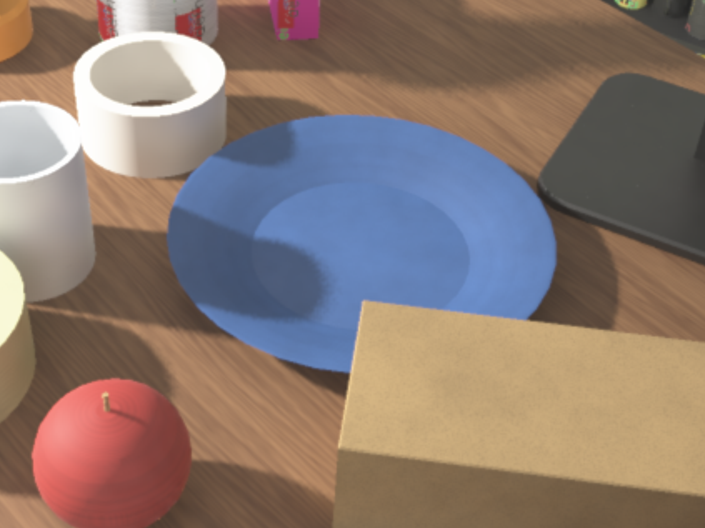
Relative to the camera, the plate at [354, 234] sits at a depth of 73.0cm.
Seen from the camera, of the point at [590, 5] and the point at [7, 448] the further one is the point at [590, 5].
The front-to-back separation from the box at [585, 455] back to the point at [570, 139] is 27.9cm.
Of the point at [674, 32] and the point at [620, 523], the one sitting further away is the point at [674, 32].
The camera is separated from the point at [97, 428] by 53.4cm.
From the lens, the point at [455, 232] is about 73.6cm away.
